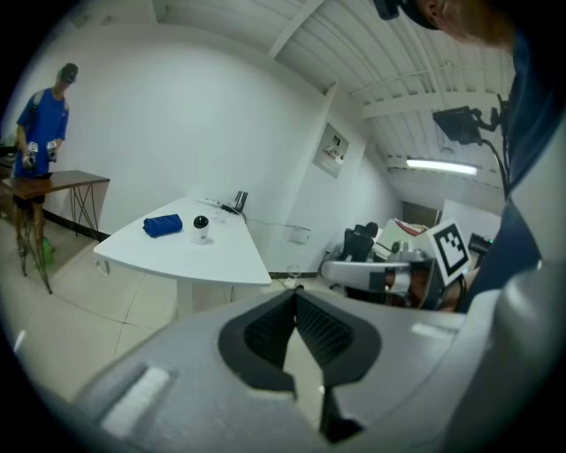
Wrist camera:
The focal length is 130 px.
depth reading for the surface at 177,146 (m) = 0.9
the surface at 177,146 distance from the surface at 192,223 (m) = 1.0
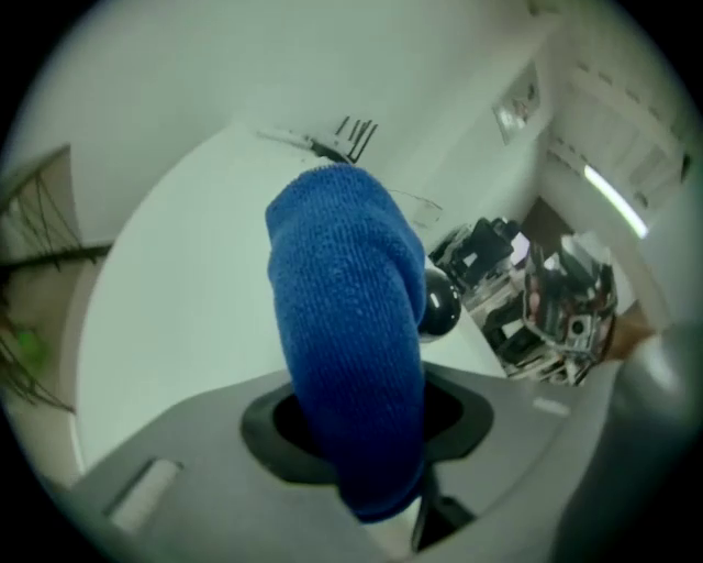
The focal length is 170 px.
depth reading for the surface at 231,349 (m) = 0.1
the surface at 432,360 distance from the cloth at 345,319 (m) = 0.2
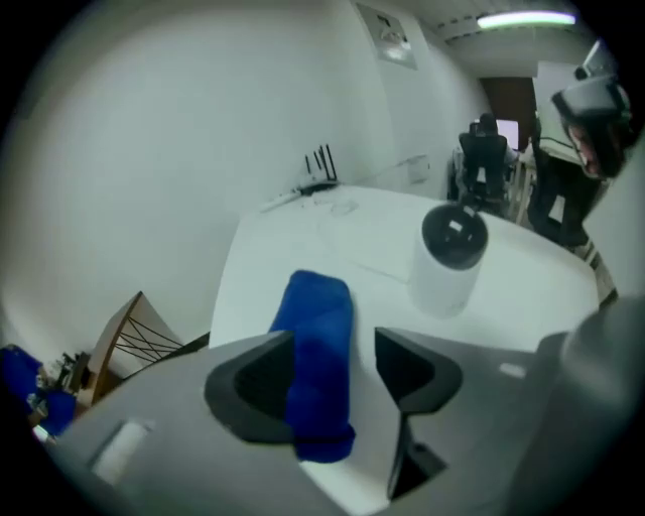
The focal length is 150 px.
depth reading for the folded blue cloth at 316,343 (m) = 0.1
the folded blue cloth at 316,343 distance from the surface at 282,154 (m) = 1.0
